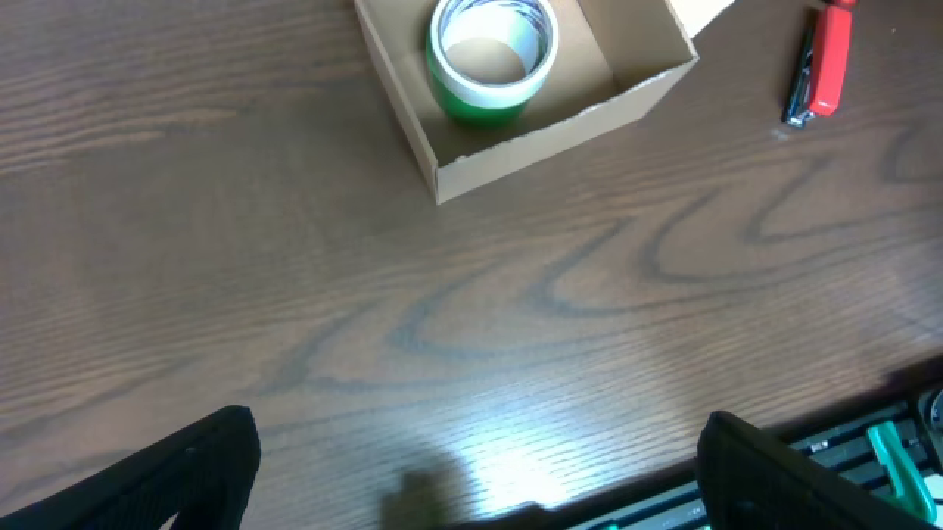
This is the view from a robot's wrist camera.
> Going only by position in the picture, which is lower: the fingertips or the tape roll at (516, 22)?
The fingertips
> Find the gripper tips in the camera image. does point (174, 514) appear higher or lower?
Lower
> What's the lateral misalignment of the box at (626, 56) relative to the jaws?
Right by 12.3 centimetres
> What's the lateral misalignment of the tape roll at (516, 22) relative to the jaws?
Right by 3.2 centimetres
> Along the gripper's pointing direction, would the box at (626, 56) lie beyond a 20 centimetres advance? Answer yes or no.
Yes
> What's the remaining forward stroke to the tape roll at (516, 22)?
Around 33.9 centimetres
